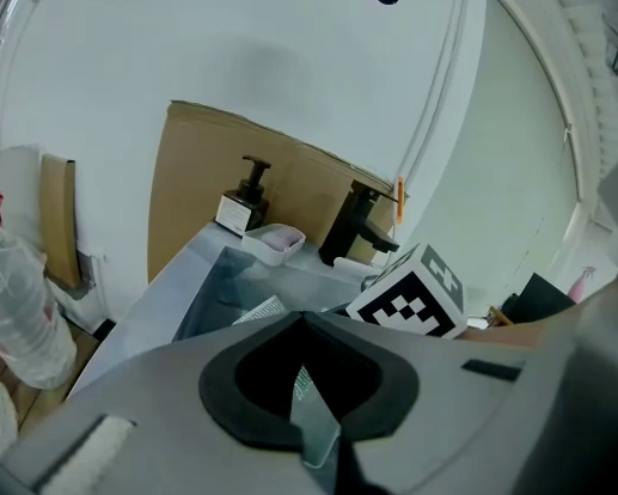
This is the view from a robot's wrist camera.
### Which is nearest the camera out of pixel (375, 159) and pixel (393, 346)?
In the comparison between pixel (375, 159) and pixel (393, 346), the closer to the camera is pixel (393, 346).

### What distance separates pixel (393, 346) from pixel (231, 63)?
Pixel (393, 346) and pixel (231, 63) sit about 50.5 cm from each other.

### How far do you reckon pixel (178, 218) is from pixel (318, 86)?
As the crow flies, pixel (178, 218) to pixel (318, 86) is 44.9 cm.

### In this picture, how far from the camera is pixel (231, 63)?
The distance between the camera and pixel (231, 63) comes out to 24.6 cm.

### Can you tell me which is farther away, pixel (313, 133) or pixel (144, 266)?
Comparing how far pixel (313, 133) and pixel (144, 266) are from the camera, the farther is pixel (144, 266).

